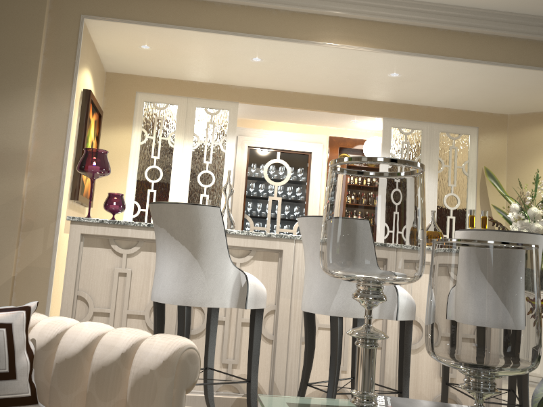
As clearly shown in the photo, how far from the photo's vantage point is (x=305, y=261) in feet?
8.72

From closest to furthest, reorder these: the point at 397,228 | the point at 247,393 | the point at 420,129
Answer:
the point at 397,228 < the point at 247,393 < the point at 420,129

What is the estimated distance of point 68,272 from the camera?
290cm

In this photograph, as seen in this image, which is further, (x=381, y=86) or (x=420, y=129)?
(x=420, y=129)

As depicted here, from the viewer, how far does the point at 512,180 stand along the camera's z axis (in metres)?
4.90

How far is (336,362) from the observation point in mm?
2484

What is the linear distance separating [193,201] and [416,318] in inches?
79.9

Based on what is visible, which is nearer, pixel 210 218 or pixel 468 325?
pixel 468 325

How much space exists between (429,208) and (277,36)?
2.01 m

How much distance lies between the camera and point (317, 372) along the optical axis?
10.1 ft

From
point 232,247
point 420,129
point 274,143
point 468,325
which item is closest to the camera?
point 468,325

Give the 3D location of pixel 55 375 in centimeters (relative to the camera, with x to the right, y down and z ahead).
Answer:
(-50, 40, 139)

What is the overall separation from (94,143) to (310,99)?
1.73 meters

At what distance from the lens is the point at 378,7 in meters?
3.68

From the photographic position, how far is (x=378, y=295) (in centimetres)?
144

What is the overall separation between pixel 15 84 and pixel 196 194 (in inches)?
64.8

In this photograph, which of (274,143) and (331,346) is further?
(274,143)

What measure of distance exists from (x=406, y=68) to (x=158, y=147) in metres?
1.91

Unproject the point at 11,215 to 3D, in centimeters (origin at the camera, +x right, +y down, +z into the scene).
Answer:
(-143, 7, 325)

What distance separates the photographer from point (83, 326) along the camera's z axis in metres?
1.44

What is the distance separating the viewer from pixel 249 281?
2495 mm

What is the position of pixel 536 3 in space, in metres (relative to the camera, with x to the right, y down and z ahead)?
(1.59, -1.21, 3.63)

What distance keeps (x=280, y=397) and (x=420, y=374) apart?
4.62 m
